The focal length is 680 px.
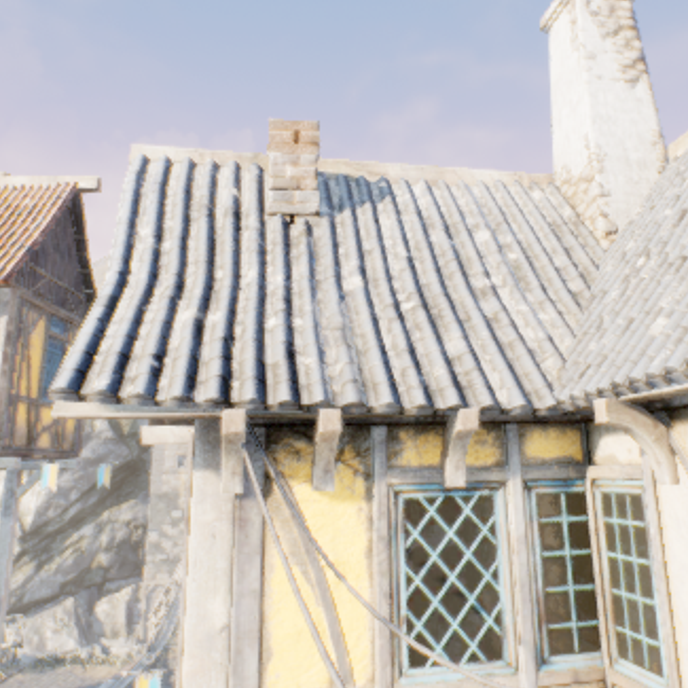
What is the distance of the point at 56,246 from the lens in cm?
1501

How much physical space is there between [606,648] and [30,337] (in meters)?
12.0

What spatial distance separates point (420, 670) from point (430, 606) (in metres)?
0.42

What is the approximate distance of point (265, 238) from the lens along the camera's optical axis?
21.5ft

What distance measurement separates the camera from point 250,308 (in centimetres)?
553

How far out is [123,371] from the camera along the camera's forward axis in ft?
15.9

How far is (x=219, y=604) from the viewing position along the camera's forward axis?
16.4 ft

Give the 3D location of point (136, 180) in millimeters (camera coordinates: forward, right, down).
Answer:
(6993, -2118, -1712)

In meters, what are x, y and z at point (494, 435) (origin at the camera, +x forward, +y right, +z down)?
(5.46, 1.22, 0.70)

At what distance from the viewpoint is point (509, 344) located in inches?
223

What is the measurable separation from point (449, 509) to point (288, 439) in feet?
4.41

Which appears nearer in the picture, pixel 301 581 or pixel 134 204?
pixel 301 581

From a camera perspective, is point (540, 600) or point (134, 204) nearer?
point (540, 600)

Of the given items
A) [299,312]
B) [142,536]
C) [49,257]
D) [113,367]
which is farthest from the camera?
[142,536]

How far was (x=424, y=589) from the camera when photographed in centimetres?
518

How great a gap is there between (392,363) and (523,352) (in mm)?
1133

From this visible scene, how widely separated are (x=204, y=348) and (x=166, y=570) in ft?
145

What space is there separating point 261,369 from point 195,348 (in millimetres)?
520

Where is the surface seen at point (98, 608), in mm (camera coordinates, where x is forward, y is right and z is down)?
(45433, -15073, 16101)

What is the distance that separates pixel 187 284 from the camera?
19.1ft

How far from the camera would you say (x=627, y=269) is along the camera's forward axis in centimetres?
589

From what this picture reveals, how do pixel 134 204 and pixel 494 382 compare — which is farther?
pixel 134 204

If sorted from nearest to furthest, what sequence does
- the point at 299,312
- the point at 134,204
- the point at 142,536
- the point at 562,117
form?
the point at 299,312 → the point at 134,204 → the point at 562,117 → the point at 142,536
